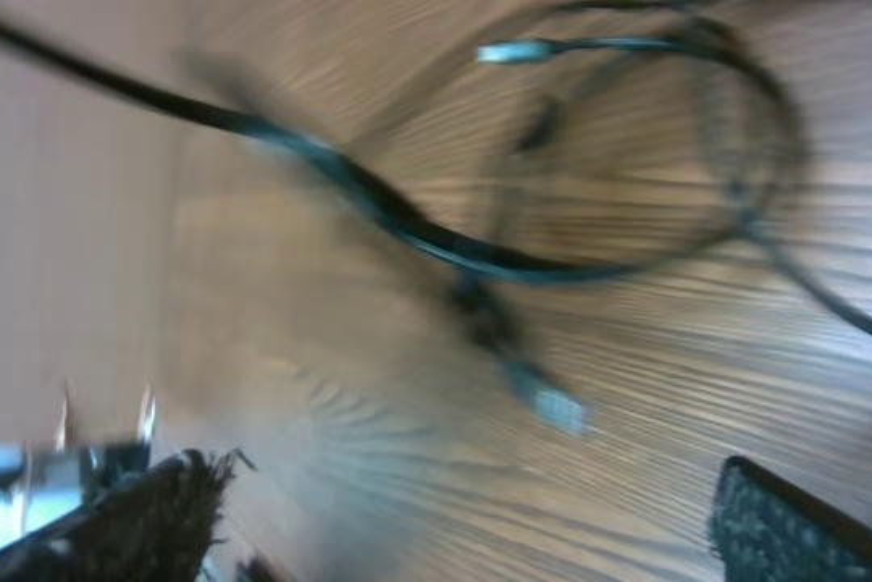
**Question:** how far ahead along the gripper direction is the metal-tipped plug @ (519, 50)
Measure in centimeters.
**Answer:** 27.2cm

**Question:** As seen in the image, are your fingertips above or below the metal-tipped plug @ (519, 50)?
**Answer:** below

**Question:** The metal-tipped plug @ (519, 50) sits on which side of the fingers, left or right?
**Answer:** right

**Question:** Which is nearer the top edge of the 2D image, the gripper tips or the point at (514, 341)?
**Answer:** the point at (514, 341)

